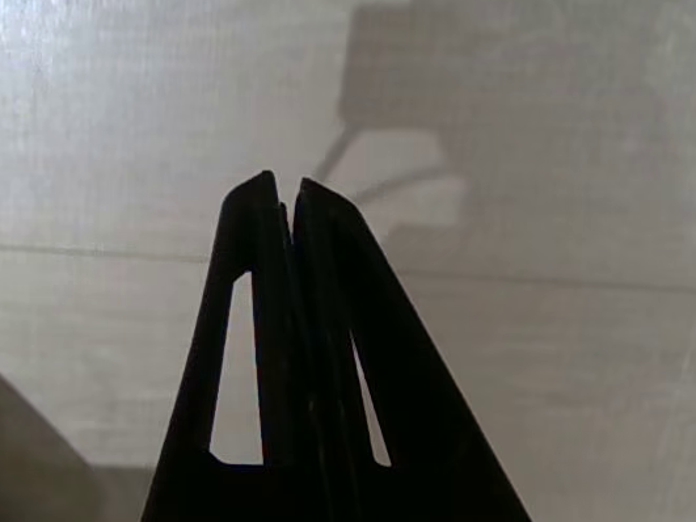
range to the spot at pixel <300, 116>:
42.7 centimeters.
the spot at pixel <177, 21> vs the spot at pixel <526, 348> farther:
The spot at pixel <526, 348>.
the spot at pixel <88, 437> depth:
47.8 centimeters.
